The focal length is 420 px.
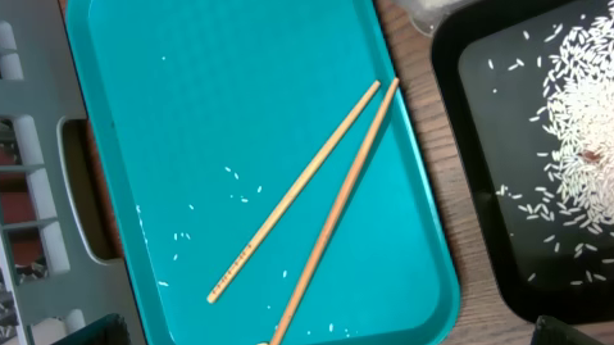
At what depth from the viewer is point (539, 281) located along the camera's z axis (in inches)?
10.03

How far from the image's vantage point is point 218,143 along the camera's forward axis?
368 mm

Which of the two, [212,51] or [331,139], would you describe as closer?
[331,139]

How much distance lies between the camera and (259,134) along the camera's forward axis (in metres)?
0.348

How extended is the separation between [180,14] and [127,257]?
235 millimetres

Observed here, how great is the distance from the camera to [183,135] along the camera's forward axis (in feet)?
1.271

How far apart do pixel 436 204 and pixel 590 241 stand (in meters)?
0.094

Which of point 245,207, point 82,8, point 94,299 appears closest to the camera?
point 245,207

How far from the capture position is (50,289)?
0.375 metres

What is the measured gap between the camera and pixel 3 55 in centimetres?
41.0

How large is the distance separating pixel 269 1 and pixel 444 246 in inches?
9.14

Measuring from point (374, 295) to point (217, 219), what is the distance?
0.154m

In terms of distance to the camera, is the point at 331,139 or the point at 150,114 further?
the point at 150,114

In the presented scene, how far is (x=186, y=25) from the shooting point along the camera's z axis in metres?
0.381

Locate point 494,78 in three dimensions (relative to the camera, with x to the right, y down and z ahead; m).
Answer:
(0.120, -0.060, 0.263)

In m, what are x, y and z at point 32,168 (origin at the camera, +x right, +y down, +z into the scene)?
(-0.254, -0.003, 0.396)

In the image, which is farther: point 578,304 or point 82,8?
point 82,8

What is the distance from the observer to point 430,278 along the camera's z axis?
0.287m

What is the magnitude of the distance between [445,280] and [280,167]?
15.3 centimetres

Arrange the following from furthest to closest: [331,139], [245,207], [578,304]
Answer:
1. [245,207]
2. [331,139]
3. [578,304]

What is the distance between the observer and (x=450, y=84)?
27.0cm

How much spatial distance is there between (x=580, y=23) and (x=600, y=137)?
0.225 ft

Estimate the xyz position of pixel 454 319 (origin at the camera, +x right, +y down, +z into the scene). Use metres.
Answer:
(0.098, 0.098, 0.267)
